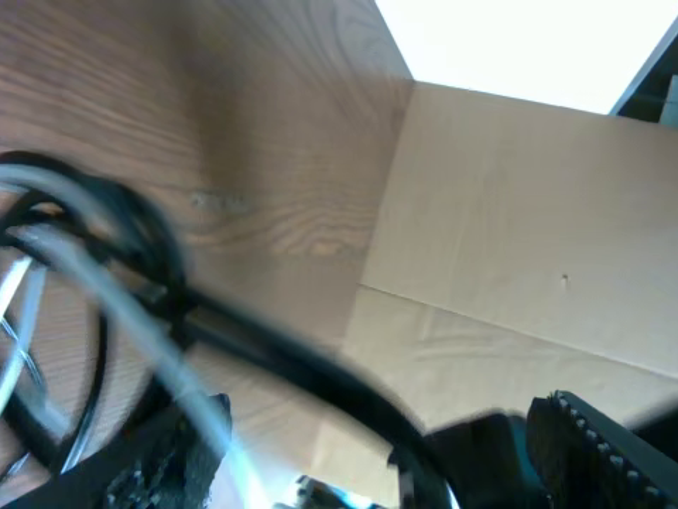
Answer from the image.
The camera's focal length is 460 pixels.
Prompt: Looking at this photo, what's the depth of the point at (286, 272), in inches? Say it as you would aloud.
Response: twenty-three inches

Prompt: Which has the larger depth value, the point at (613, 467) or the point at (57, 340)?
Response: the point at (57, 340)

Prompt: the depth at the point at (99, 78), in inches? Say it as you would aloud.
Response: eleven inches

